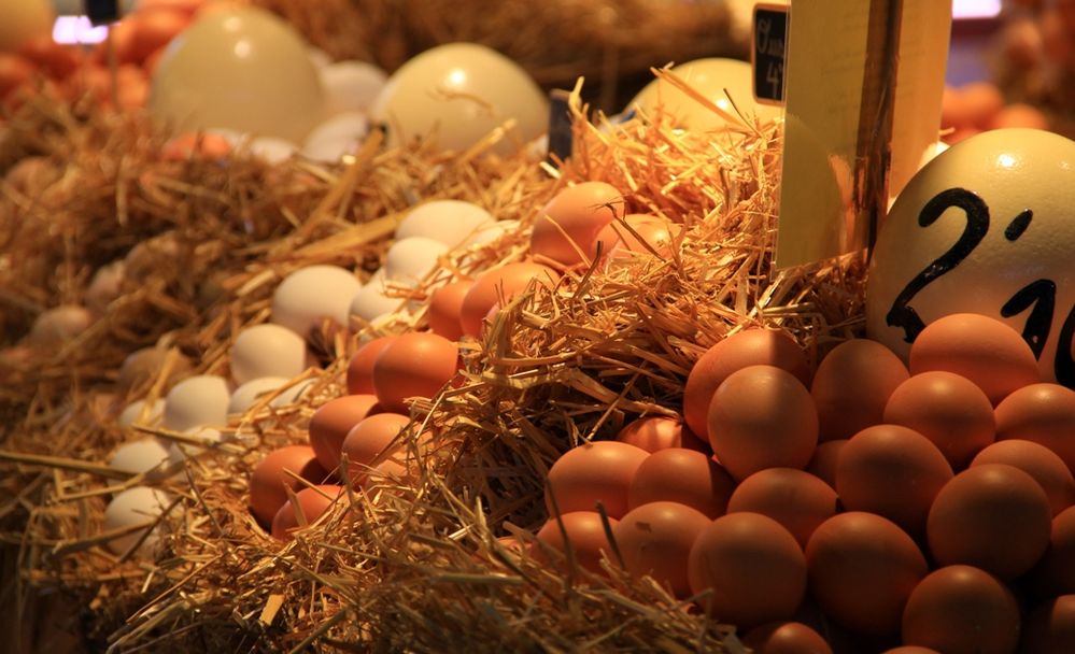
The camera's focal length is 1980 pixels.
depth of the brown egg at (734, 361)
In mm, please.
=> Roughly 820 millimetres from the viewpoint.
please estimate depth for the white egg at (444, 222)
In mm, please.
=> Roughly 1112 millimetres from the viewpoint.
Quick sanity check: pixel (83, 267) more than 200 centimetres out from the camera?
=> no
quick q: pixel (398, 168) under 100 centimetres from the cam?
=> no
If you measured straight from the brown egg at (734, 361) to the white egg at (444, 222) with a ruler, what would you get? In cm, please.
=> It's about 32.9 centimetres.
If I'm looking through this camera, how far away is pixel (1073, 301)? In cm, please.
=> Estimated at 82.3 centimetres.
